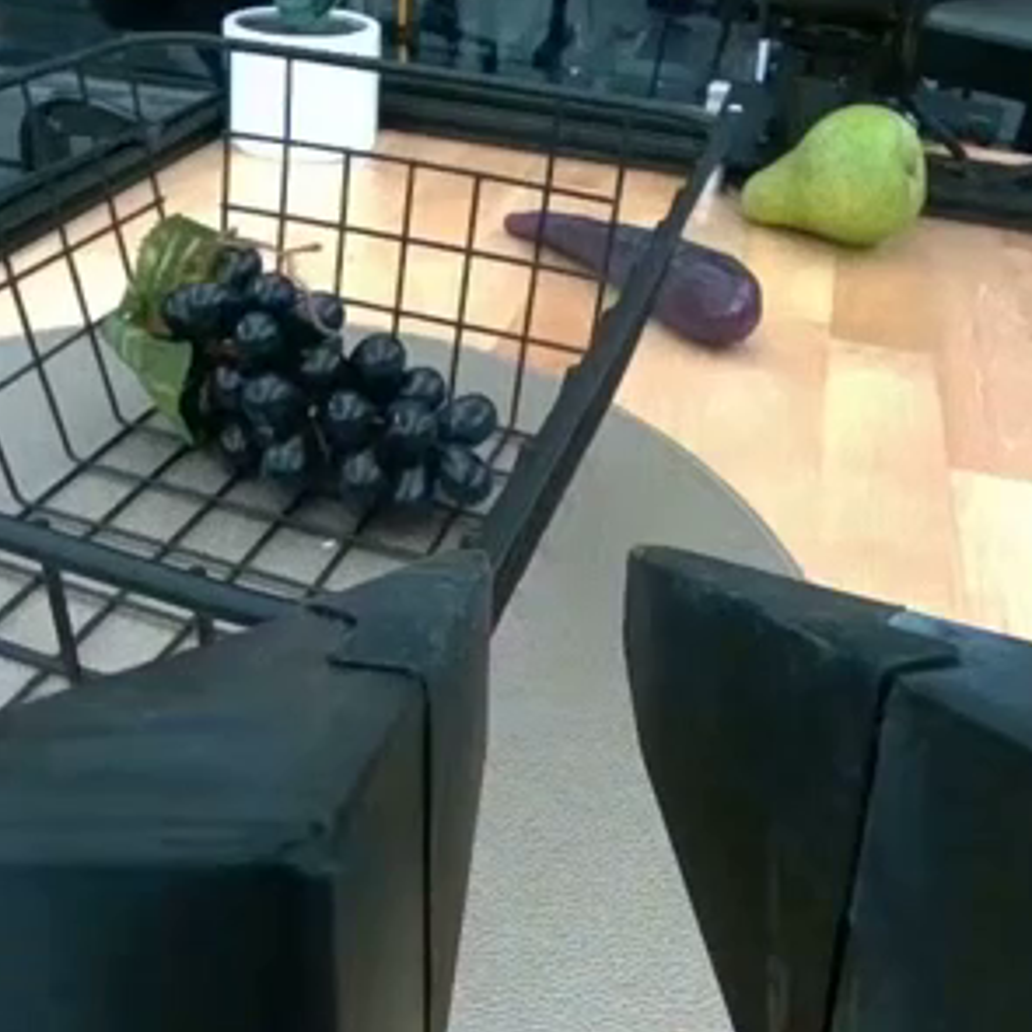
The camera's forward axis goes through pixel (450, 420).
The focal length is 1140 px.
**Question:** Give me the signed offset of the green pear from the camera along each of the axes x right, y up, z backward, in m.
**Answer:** (0.217, 0.126, -0.628)

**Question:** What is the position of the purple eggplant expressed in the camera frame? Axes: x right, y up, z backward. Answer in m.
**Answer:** (0.122, 0.059, -0.534)

